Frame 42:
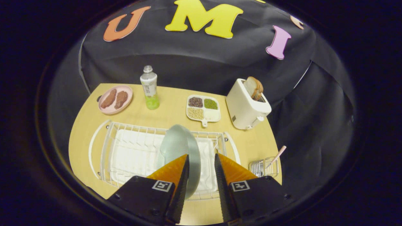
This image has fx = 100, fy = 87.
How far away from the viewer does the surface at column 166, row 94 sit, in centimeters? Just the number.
55.6
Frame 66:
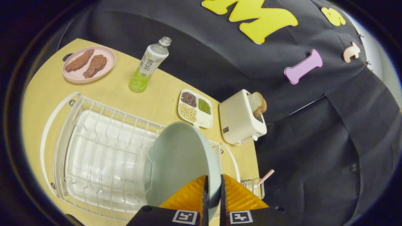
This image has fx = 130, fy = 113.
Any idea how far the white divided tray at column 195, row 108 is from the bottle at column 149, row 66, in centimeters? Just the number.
29.5
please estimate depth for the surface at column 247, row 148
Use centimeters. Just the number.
65.8
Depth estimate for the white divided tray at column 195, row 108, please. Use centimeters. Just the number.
55.1
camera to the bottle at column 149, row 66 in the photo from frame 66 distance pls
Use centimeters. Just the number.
31.0
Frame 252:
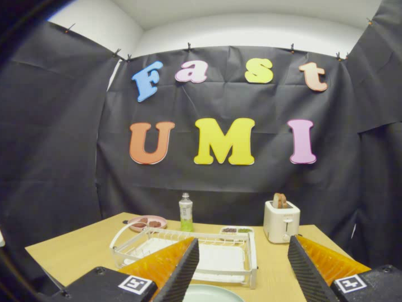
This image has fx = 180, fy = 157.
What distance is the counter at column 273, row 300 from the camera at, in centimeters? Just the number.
23.5
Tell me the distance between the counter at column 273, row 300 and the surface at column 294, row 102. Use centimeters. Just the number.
112.5
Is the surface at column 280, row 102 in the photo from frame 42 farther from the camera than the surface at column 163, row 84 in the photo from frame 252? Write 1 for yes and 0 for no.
0
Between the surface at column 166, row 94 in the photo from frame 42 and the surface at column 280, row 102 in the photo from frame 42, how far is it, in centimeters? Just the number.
95.6
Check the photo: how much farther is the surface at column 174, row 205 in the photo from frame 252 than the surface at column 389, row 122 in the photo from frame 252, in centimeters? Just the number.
50.5
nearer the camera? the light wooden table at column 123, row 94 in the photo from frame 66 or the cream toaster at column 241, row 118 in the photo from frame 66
light wooden table
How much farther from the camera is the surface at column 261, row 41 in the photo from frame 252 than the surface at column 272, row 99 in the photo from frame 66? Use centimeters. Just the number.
38.9
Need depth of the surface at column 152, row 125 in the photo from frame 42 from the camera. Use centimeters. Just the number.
40.2
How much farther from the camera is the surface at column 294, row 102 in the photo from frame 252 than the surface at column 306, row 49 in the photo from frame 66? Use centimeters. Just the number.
54.5
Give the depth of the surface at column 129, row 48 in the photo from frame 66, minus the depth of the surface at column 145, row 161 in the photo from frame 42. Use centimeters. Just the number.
17.3
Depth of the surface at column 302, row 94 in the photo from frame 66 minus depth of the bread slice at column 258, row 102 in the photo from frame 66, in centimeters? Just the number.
19.0
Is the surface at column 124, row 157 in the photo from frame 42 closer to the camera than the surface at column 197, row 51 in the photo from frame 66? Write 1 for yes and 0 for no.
1
